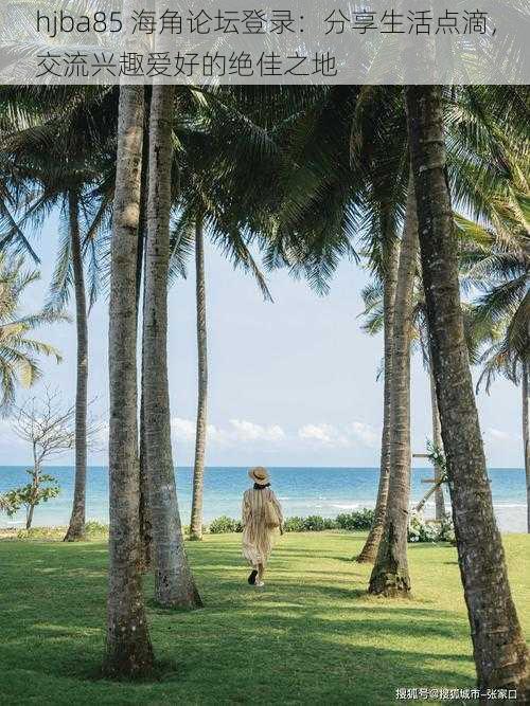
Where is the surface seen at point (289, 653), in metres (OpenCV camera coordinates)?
(0.22, 2.70, 7.15)

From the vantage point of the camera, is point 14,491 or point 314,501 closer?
point 14,491

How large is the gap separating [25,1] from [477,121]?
783 cm

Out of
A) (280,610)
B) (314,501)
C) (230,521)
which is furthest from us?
(314,501)

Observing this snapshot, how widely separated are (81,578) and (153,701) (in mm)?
6150

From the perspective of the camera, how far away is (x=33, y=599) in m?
9.60

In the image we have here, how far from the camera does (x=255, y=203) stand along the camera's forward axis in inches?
564

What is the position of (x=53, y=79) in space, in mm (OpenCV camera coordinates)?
(-3435, -4442, 12945)

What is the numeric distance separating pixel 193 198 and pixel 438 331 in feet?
40.6

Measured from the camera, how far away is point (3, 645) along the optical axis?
7117 mm

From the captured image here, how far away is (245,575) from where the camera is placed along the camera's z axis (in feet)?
40.3

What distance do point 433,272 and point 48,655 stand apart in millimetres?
4539

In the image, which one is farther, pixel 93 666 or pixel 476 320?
pixel 476 320

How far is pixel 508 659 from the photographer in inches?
199

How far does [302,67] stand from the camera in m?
10.8

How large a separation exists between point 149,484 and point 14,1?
908 cm

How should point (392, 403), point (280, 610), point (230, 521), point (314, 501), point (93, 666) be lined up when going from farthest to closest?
point (314, 501)
point (230, 521)
point (392, 403)
point (280, 610)
point (93, 666)

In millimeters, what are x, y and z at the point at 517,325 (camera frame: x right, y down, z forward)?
(7846, -855, 24734)

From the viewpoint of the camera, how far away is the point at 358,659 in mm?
6988

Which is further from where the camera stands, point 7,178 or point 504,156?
point 7,178

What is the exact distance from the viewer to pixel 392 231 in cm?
1521

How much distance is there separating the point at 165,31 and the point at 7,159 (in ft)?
31.0

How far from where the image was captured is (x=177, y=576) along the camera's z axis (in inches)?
361
